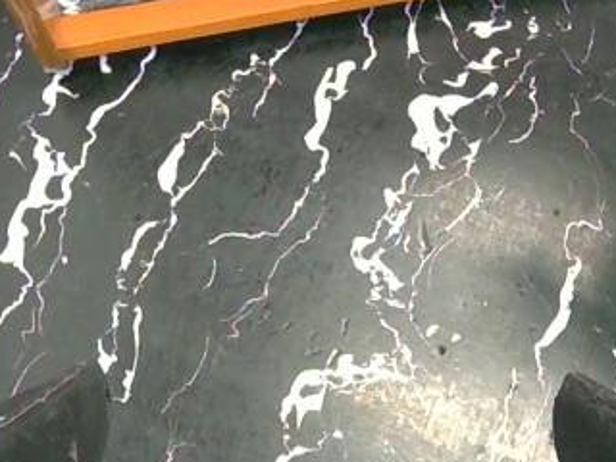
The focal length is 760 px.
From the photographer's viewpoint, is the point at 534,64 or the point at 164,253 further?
the point at 534,64

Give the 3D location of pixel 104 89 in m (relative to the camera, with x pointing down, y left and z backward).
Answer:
(-0.069, 0.099, -0.380)

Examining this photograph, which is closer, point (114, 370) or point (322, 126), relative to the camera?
point (114, 370)

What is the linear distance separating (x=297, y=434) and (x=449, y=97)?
0.604 feet

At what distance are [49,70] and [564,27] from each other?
26.5 cm

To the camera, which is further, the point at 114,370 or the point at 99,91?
the point at 99,91

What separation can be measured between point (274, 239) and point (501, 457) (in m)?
0.14

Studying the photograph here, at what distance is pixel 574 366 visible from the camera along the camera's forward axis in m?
0.35

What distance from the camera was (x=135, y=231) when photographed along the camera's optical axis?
14.11 inches

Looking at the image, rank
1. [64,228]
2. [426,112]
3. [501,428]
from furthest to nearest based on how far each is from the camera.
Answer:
[426,112] > [64,228] > [501,428]

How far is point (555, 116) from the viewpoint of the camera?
38.7 centimetres

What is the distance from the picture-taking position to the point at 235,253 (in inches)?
14.05

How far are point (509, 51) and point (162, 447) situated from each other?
0.860 ft

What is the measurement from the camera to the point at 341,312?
1.148 feet

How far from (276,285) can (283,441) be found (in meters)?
0.07

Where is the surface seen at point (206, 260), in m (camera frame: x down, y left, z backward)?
(0.014, 0.047, -0.355)

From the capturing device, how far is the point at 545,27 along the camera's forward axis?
15.84 inches

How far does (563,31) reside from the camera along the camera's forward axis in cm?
40.2

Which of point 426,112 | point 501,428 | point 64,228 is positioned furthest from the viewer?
point 426,112

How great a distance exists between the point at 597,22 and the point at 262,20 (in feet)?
0.59

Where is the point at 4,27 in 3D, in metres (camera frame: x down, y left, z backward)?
(-0.100, 0.150, -0.388)

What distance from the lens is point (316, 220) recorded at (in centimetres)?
36.4

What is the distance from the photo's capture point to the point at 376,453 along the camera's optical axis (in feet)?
1.08
